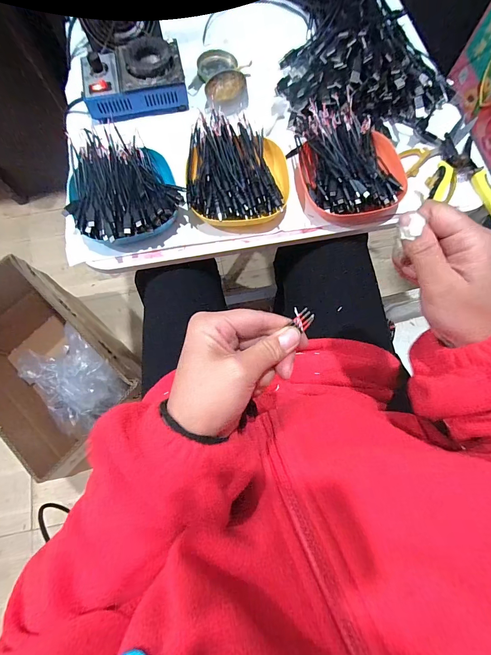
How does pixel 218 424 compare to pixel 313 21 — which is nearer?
pixel 218 424

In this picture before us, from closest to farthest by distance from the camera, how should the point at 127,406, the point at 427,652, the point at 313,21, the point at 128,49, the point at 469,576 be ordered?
the point at 427,652 < the point at 469,576 < the point at 127,406 < the point at 128,49 < the point at 313,21

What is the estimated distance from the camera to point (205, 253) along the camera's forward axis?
1.424 ft

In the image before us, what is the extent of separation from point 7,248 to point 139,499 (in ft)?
3.773

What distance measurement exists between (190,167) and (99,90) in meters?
0.187

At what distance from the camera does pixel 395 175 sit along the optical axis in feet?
1.417

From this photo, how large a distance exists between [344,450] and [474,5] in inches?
42.70

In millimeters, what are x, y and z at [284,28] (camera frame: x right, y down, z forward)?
(67, -510, 540)

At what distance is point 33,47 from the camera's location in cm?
67.2

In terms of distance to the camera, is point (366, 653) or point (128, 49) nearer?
point (366, 653)

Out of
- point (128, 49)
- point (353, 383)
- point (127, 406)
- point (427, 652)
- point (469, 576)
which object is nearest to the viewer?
point (427, 652)

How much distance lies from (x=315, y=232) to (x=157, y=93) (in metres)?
0.317

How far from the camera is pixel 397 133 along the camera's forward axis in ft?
1.589

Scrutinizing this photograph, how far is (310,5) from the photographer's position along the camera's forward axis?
0.539 metres

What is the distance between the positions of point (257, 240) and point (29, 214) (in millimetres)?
995

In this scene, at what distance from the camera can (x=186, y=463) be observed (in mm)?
196

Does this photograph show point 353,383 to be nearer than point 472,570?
No

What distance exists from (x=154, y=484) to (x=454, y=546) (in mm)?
180

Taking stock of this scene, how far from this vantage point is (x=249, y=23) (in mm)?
553

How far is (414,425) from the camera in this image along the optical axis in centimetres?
33.4

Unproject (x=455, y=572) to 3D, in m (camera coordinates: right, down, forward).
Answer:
(0.115, 0.134, 0.173)

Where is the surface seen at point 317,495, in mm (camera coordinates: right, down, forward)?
(47, 109, 204)

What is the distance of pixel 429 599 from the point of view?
16.4 cm
